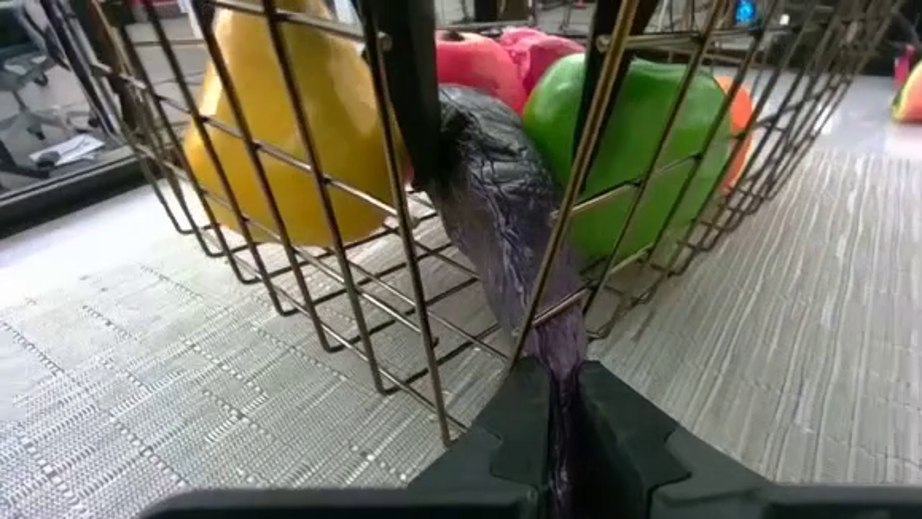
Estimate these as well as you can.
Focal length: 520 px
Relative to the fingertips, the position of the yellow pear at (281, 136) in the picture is higher.
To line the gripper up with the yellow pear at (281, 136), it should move 0.075 m to the left and 0.047 m up.
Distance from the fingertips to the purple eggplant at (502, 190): 0.048 m.
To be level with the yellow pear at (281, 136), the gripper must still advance 0.052 m.
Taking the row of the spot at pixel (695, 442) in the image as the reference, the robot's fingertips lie above it.
